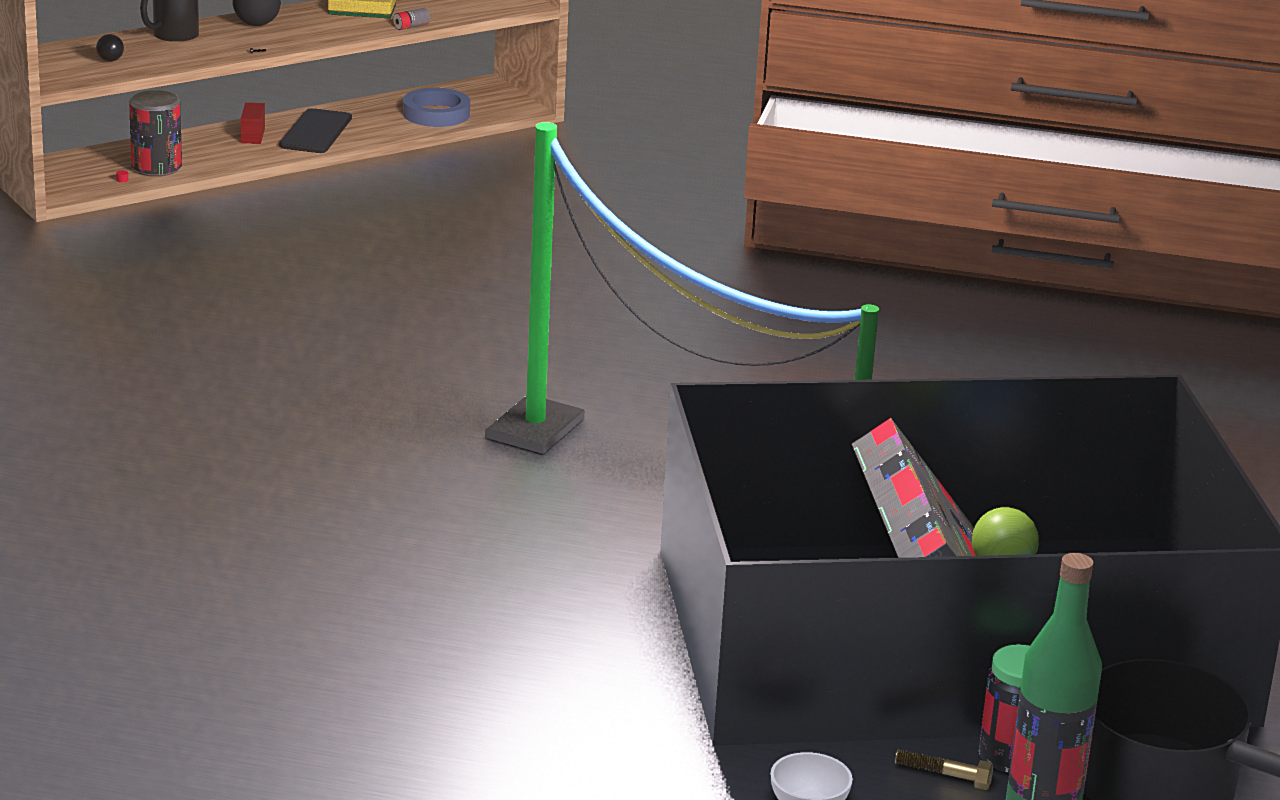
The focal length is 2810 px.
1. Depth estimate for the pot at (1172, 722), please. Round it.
The range from the camera to the pot at (1172, 722) is 297 centimeters.
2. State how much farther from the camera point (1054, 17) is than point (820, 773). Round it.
With point (820, 773) set to zero depth, point (1054, 17) sits at 93 centimeters.
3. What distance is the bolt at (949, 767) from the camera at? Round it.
From the lens, the bolt at (949, 767) is about 289 centimeters away.
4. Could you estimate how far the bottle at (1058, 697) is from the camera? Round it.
Relative to the camera, the bottle at (1058, 697) sits at a depth of 274 centimeters.
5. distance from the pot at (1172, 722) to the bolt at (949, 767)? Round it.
The direct distance between the pot at (1172, 722) and the bolt at (949, 767) works out to 26 centimeters.
